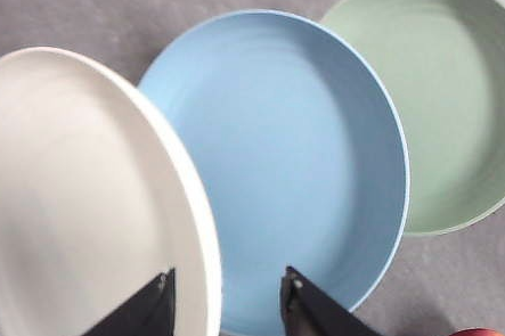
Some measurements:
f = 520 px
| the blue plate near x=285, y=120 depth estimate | 32.2 centimeters |
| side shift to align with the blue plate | 3.5 centimeters right |
